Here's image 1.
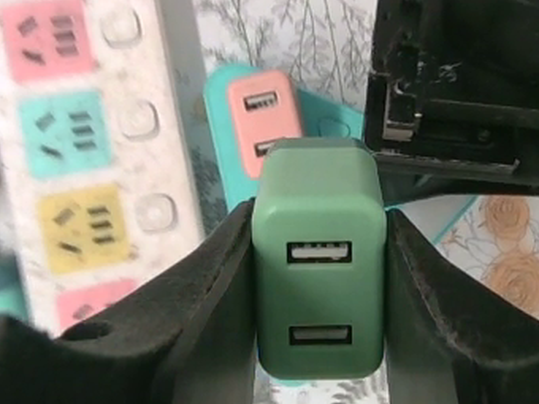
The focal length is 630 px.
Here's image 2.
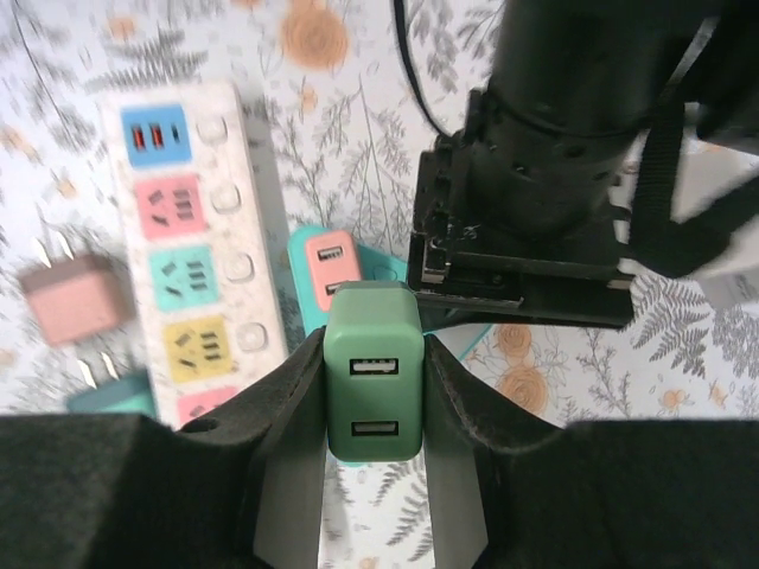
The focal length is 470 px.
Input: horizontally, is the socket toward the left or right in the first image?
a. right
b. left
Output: b. left
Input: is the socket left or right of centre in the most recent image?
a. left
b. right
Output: a. left
